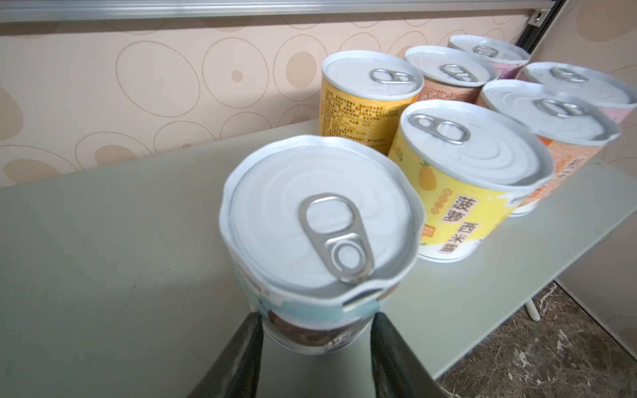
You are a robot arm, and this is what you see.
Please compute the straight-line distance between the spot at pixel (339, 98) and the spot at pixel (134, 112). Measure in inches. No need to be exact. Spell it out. fourteen inches
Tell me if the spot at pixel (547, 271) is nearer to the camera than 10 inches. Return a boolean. true
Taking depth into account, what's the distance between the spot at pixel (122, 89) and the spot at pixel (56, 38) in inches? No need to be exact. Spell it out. three inches
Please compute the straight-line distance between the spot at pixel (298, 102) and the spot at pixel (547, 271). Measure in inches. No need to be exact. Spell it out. sixteen inches
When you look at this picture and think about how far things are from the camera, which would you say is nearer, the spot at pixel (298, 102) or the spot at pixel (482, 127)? the spot at pixel (482, 127)
